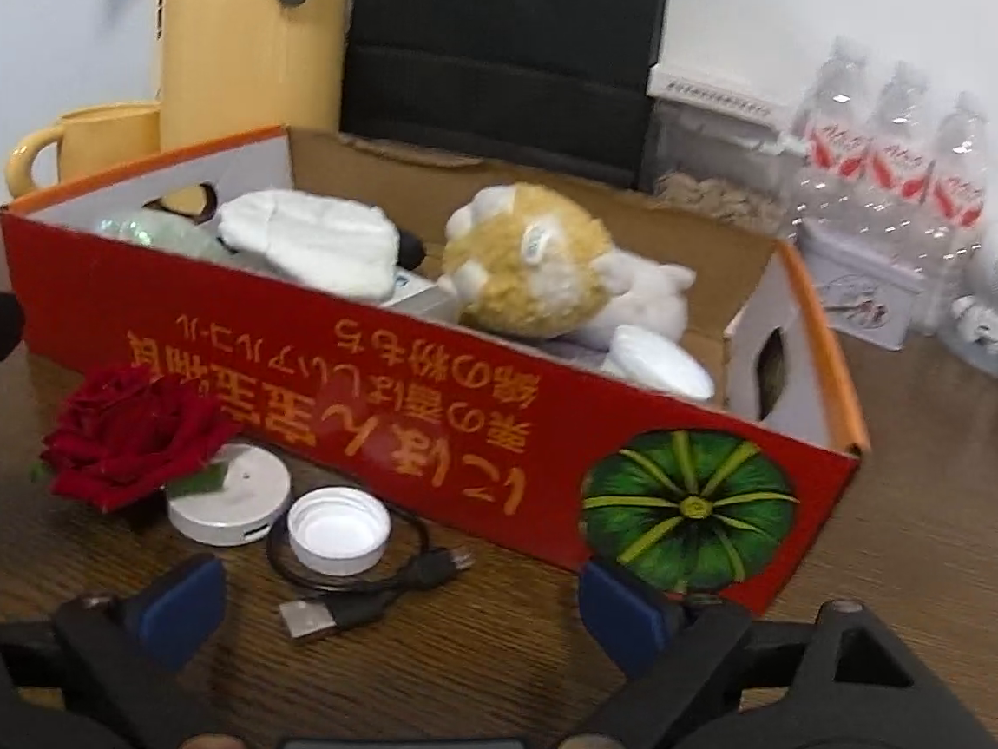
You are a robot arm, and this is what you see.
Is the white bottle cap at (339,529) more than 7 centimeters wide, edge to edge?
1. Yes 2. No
2
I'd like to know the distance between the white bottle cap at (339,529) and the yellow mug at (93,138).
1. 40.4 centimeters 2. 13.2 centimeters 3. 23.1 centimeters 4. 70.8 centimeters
1
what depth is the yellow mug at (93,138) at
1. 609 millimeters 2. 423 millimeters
2
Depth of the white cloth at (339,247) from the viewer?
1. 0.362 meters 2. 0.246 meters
2
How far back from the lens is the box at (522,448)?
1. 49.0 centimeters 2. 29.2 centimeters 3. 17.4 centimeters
3
